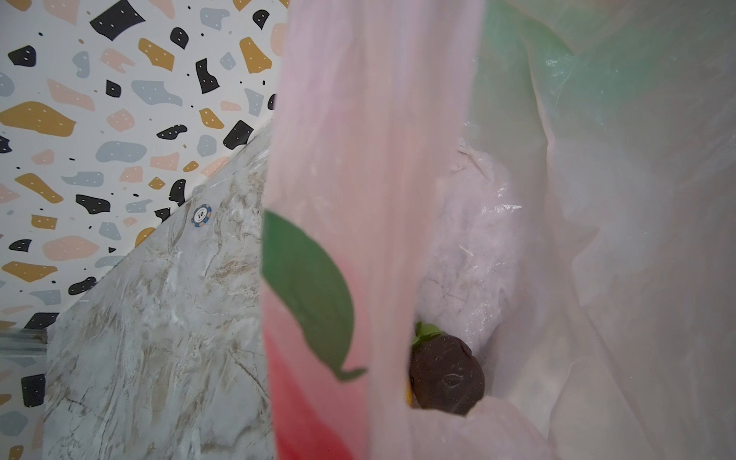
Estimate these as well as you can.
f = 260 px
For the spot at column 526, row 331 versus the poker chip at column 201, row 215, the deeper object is the poker chip at column 201, row 215.
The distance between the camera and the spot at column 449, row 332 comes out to 0.247 m.
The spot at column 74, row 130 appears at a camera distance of 0.357 m.
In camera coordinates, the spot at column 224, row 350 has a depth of 0.328 m.
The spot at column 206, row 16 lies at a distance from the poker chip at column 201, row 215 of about 0.272 m.
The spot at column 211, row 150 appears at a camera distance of 0.476 m.
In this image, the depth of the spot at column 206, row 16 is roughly 0.366 m.
